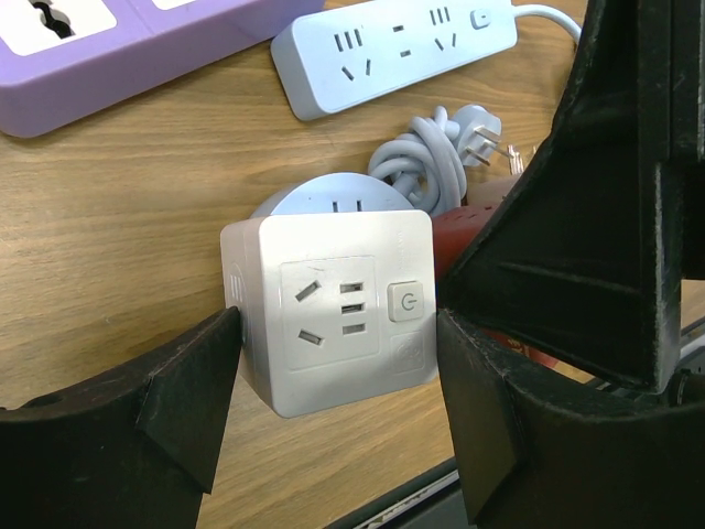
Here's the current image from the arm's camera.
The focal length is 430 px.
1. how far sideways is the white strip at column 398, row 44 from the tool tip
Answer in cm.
2.9 cm to the right, more or less.
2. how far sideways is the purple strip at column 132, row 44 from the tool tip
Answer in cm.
7.1 cm to the left, more or less.
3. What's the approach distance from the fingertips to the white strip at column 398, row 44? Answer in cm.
About 15.0 cm, forward only.
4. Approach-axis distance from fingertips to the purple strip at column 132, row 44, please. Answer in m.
It's 0.072 m.
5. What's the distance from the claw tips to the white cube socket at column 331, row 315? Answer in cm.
Estimated at 2.4 cm.
